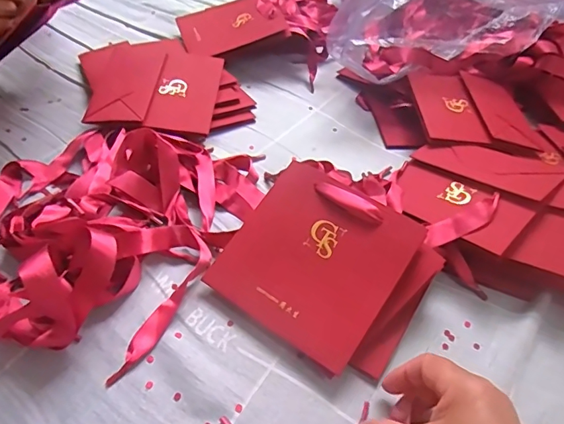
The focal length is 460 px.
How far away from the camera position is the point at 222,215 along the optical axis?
1.535ft

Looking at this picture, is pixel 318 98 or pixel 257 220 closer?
pixel 257 220

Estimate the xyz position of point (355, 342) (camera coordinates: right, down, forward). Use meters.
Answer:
(0.056, 0.099, 0.354)

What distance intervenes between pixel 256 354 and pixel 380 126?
13.57 inches

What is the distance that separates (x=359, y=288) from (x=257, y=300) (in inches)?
3.25

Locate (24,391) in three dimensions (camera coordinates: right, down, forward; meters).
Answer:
(-0.190, 0.132, 0.342)

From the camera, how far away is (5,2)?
47.3cm

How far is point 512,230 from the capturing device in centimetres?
41.3

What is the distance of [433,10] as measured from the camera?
69.4 centimetres

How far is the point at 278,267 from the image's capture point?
1.277 feet

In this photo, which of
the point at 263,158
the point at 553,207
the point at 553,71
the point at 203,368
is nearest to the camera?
the point at 203,368

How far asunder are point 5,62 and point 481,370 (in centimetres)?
68.2

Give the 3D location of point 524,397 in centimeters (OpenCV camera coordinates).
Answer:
(18.9, 14.4, 36.3)

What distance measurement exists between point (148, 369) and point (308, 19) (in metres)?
0.55

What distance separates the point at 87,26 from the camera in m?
0.75

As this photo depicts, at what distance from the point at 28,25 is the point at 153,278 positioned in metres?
0.28

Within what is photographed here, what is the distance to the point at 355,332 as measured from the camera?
357 mm

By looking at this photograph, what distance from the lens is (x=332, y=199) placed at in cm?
40.5

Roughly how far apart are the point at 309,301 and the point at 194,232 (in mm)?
128

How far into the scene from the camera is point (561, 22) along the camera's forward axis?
0.65 meters

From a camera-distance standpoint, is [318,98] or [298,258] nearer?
[298,258]

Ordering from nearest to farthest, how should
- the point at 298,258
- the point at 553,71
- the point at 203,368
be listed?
the point at 203,368 → the point at 298,258 → the point at 553,71

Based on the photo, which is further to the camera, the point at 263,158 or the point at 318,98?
the point at 318,98
